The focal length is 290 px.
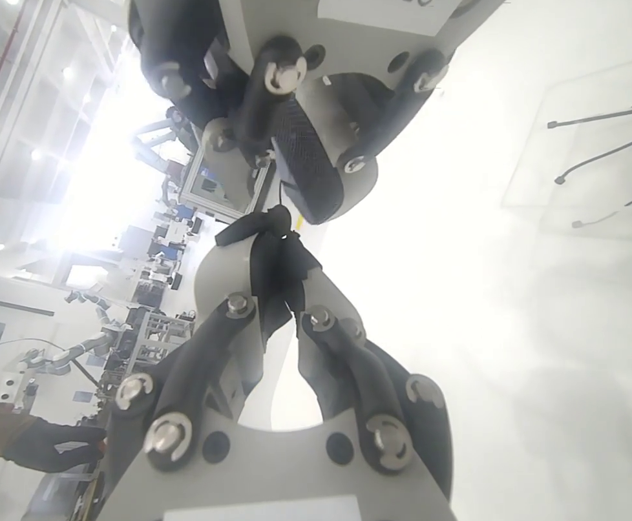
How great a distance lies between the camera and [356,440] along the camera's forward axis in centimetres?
6.5

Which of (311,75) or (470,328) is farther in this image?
(470,328)

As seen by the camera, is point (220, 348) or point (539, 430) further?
point (539, 430)

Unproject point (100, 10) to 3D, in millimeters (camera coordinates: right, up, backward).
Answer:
(-3994, 4637, -4553)

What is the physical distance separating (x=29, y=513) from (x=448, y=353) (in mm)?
4486

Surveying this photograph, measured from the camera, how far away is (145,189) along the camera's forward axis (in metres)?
5.070

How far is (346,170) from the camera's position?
0.348 feet

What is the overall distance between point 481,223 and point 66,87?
25.172 feet

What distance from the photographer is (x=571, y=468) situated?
0.636 ft

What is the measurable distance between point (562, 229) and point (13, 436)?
385.9 cm

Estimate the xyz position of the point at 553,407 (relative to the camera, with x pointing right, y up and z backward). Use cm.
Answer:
(14.4, -9.0, -20.7)

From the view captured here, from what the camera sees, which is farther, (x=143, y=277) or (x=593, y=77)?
(x=143, y=277)

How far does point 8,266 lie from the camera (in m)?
4.571

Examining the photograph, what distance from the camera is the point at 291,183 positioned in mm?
116

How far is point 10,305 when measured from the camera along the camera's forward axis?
446.6 centimetres

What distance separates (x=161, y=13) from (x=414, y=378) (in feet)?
0.341

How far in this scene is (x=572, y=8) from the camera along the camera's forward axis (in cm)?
27.1
